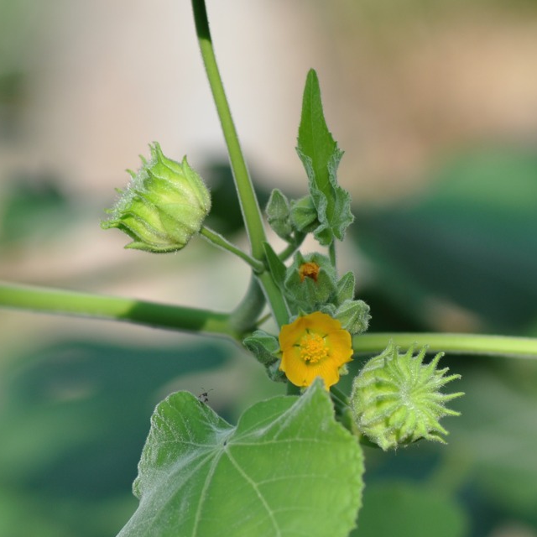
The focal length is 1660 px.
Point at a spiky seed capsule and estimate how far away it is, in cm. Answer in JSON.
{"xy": [160, 205], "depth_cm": 30.2}
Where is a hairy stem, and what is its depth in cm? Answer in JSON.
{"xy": [529, 346], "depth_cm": 30.9}
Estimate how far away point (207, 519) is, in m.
0.278
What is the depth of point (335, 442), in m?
0.272
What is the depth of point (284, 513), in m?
0.273
